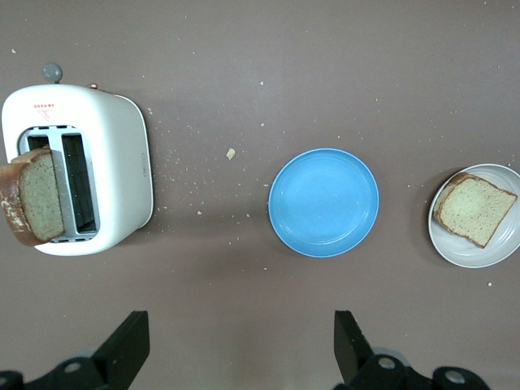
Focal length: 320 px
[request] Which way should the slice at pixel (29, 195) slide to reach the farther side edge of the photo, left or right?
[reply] right
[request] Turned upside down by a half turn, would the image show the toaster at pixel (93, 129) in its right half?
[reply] yes
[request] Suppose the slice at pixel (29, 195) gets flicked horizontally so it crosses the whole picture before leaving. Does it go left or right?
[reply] right
